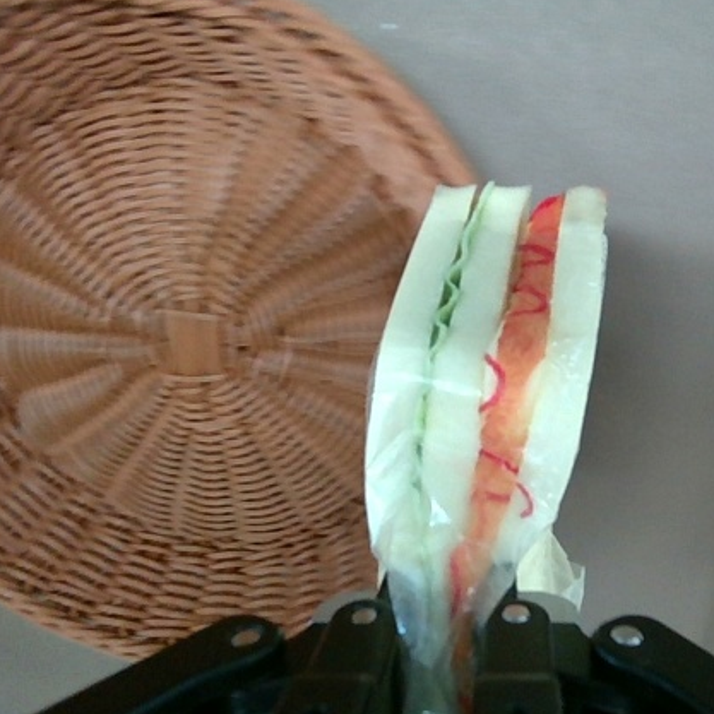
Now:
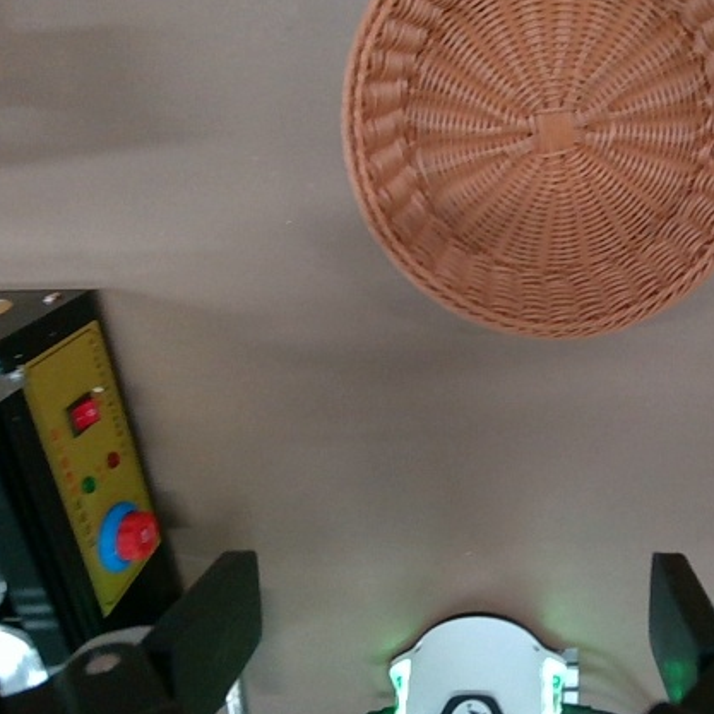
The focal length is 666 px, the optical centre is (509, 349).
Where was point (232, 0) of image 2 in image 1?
out of view
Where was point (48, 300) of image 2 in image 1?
out of view
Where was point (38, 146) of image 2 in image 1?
out of view
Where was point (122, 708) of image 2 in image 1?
on the gripper
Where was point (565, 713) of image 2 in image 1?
out of view
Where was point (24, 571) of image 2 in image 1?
out of view
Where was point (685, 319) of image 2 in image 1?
hidden
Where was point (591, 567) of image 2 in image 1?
out of view
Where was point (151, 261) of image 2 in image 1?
out of view
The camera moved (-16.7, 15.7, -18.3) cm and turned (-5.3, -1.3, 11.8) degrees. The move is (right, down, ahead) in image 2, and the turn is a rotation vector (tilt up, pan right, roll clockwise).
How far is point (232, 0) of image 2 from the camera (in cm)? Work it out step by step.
Same point in image 1: out of view, so can't triangulate
Depth by eye ≈ 46.1 cm
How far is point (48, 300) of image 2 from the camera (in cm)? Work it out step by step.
Same point in image 1: out of view, so can't triangulate
Depth by eye ≈ 51.9 cm
